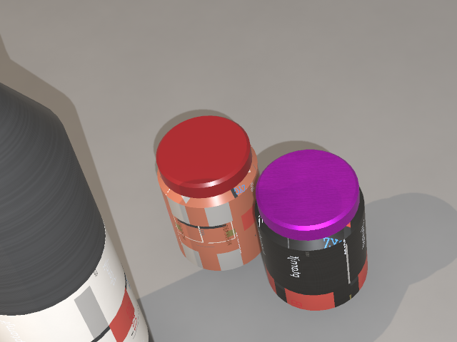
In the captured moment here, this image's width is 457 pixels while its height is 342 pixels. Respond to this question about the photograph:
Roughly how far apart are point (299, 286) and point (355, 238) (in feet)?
0.17

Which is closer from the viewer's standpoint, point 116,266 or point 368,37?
point 116,266

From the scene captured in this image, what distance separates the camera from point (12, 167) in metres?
0.43

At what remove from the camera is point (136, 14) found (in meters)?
0.88

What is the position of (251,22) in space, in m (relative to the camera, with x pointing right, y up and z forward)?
(0.021, 0.137, 0.851)

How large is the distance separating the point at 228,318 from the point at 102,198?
15.7cm

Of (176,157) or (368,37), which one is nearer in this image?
(176,157)

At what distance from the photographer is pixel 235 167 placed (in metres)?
0.61

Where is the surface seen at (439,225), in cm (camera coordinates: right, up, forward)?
(15.5, -4.0, 67.9)

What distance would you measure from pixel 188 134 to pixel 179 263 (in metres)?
0.11

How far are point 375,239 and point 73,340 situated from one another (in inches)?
10.00

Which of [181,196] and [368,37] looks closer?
[181,196]

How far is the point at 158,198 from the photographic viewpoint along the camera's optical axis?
0.73 m

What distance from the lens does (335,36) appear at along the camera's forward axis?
32.38 inches

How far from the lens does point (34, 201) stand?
0.44 m

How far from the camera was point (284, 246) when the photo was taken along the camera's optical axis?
0.59 m

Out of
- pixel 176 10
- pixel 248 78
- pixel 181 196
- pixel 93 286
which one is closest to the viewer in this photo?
pixel 93 286

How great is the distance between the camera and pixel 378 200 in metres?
0.70

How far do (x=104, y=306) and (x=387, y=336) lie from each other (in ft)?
0.68

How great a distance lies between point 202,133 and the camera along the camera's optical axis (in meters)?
0.63

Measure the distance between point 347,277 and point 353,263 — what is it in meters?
0.01

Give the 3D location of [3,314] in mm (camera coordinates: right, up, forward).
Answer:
(-121, -77, 495)

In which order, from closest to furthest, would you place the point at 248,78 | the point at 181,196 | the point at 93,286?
the point at 93,286 < the point at 181,196 < the point at 248,78
